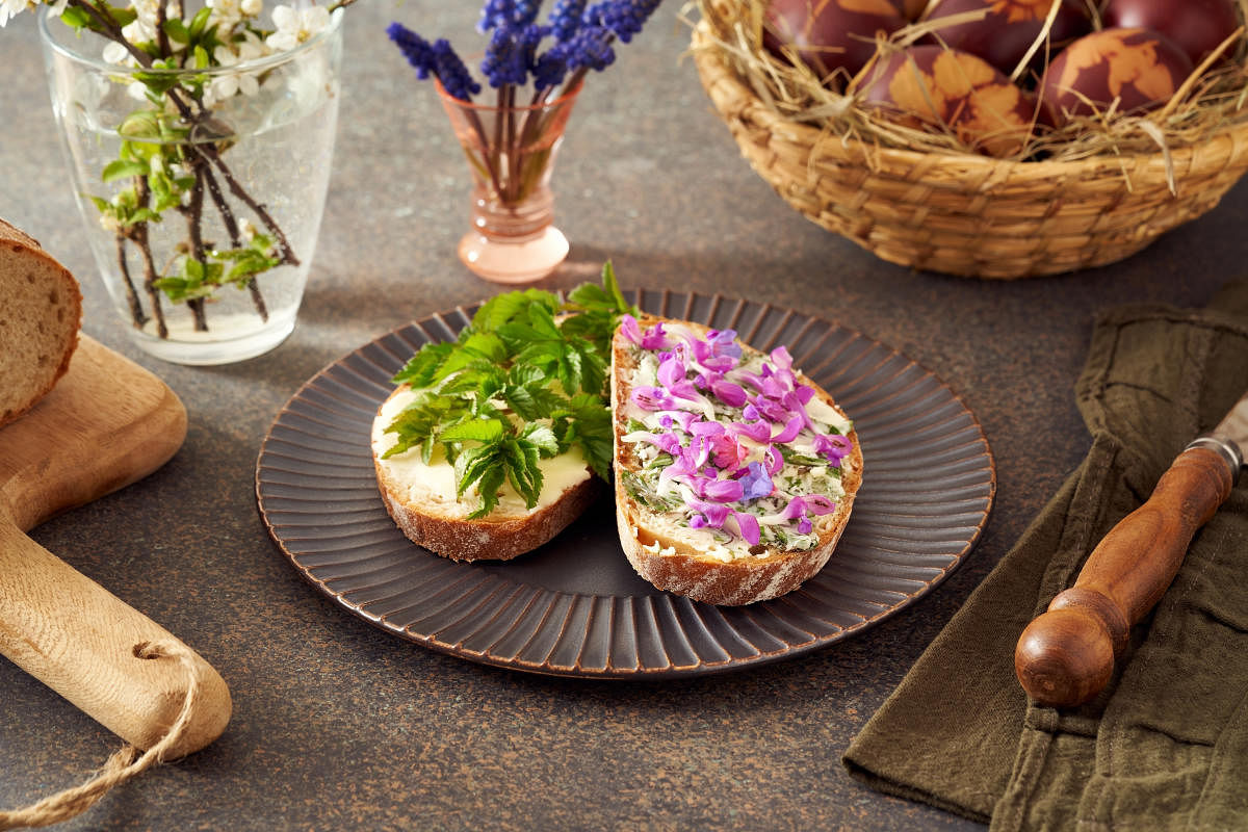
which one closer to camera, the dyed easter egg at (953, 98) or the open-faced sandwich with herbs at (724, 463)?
The open-faced sandwich with herbs
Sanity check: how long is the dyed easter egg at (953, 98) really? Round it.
6 cm
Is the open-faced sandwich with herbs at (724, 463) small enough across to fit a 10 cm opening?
Yes
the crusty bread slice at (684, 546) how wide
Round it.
8 cm
